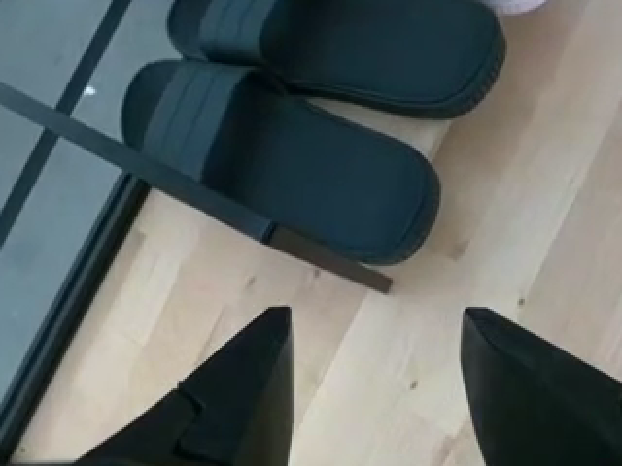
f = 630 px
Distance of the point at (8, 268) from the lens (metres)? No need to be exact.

1.71 m

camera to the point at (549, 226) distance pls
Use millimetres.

385 mm

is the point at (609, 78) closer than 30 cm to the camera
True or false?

False

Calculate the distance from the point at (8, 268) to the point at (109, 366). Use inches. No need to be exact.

54 in

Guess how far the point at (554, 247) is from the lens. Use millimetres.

380 mm

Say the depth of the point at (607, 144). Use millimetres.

381 mm

